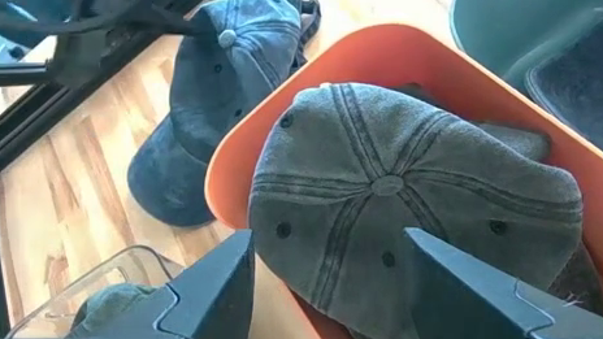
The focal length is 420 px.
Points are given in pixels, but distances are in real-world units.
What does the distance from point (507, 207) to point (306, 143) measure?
9.4cm

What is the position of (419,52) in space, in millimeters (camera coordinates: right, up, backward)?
(80, 79, -289)

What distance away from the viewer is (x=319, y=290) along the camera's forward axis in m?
0.196

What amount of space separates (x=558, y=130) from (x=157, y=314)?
22.3cm

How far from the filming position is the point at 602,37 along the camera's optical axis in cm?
33.7

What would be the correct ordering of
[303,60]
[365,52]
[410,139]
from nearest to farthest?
[410,139], [365,52], [303,60]

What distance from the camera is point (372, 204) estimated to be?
191mm

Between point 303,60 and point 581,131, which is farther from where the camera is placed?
point 303,60

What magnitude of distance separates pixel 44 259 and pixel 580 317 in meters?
0.567

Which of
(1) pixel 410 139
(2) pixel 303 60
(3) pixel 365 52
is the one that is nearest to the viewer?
(1) pixel 410 139

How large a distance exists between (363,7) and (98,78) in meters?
0.368

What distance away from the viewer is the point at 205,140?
1.251ft

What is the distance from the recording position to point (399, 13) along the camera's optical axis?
43.3 centimetres

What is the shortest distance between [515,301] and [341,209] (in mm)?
127

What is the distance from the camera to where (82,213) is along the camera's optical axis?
0.504 meters

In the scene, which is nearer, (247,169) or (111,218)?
(247,169)

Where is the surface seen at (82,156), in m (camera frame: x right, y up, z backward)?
(-0.285, 0.017, -0.543)

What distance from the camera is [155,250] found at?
17.33 inches

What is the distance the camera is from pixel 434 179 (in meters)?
0.186

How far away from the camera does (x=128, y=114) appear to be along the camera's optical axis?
0.540 meters

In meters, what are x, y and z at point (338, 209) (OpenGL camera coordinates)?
(0.017, -0.019, -0.194)

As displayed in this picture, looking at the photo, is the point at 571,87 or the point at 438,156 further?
the point at 571,87

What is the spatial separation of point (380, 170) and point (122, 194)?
39.0 cm
